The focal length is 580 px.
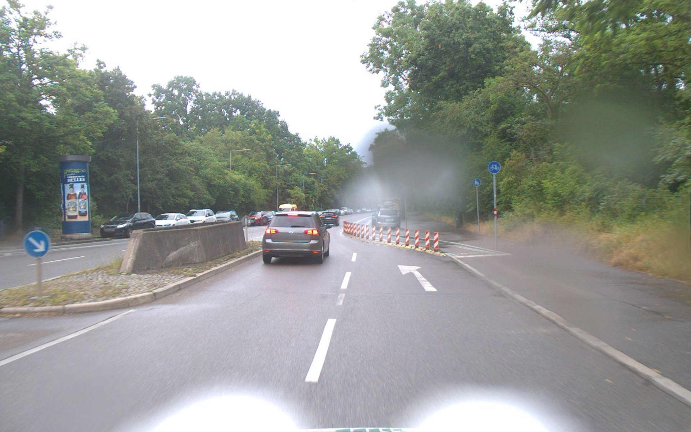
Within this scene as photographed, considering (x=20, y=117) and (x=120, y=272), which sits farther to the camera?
(x=20, y=117)

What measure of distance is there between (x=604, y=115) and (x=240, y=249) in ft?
81.5

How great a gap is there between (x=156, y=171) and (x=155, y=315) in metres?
40.1

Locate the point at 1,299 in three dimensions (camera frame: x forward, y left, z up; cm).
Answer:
(909, 547, -130)

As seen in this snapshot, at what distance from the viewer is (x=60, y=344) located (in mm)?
6805

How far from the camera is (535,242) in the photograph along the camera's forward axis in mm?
21645

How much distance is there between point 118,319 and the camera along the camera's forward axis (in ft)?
28.1

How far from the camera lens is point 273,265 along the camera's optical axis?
54.5 ft

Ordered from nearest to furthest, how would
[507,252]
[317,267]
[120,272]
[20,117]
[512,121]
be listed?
[120,272] < [317,267] < [507,252] < [20,117] < [512,121]

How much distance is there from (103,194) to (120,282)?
31.9m

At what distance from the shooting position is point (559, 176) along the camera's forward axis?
23007mm

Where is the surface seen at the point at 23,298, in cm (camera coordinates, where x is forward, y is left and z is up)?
(922, 520, -131)

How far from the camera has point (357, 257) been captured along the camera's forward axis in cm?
1887

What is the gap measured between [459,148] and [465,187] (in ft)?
12.0

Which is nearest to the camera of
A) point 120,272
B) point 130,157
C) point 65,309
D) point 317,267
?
point 65,309

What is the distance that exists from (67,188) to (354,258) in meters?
18.7

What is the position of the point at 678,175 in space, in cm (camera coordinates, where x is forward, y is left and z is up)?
(1235, -697, 75)

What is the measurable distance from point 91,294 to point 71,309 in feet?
2.80

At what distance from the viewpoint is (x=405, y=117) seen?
55921 mm

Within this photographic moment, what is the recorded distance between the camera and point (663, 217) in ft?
54.6

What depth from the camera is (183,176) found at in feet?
188

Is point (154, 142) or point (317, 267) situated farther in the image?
point (154, 142)

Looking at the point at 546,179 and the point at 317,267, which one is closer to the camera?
the point at 317,267
